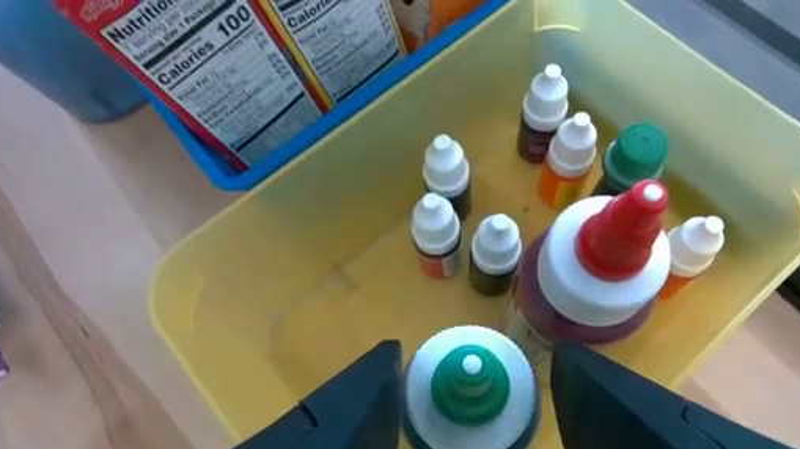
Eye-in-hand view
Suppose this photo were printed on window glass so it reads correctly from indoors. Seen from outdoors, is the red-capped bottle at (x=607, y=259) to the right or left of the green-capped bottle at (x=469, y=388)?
Left.
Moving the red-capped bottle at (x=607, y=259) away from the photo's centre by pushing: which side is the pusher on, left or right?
Left.
